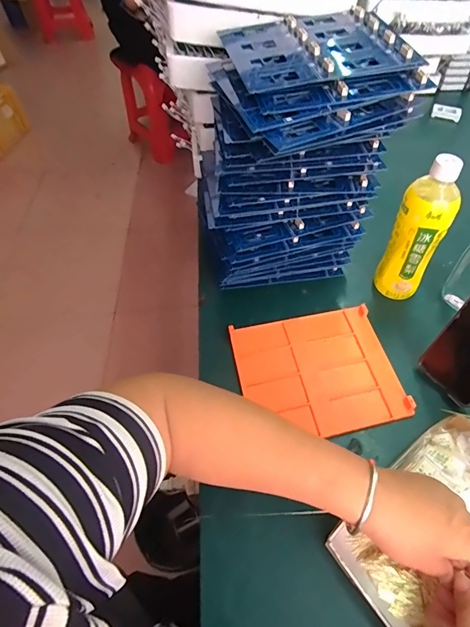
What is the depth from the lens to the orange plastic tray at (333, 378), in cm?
48.3
